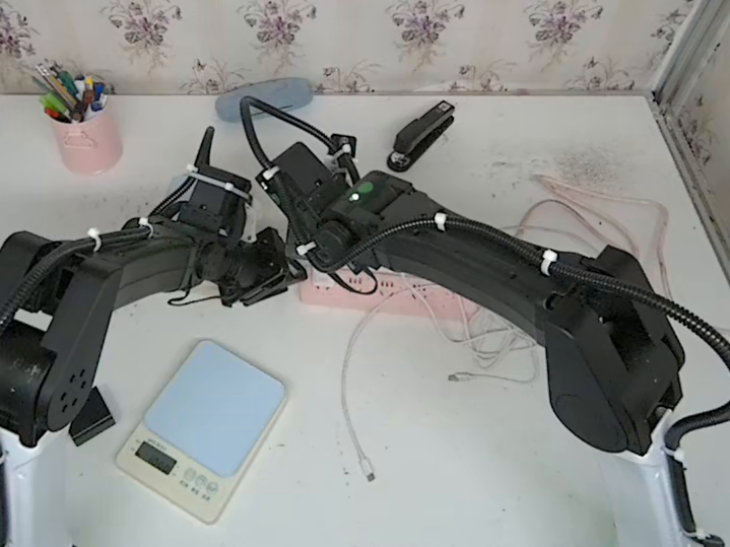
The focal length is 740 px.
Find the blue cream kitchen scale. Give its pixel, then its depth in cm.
(194, 446), 83.5 cm
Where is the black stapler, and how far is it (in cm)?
(423, 131), 112.4 cm
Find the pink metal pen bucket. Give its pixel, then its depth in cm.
(93, 144), 105.2 cm
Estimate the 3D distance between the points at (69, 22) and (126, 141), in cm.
20.2
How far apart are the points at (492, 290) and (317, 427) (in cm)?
39.7
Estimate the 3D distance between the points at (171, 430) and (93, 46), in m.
0.62
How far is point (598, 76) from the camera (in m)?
1.25
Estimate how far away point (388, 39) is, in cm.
118.4
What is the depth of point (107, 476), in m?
0.84
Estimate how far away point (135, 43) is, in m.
1.18
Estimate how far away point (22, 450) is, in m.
0.54
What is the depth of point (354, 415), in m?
0.89
